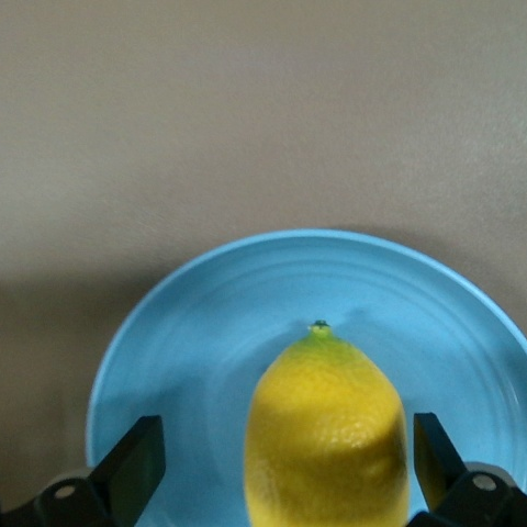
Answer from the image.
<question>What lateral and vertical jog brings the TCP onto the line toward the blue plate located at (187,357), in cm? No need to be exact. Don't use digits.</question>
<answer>Five centimetres left, two centimetres up</answer>
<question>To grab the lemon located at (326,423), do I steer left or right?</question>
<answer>Right</answer>
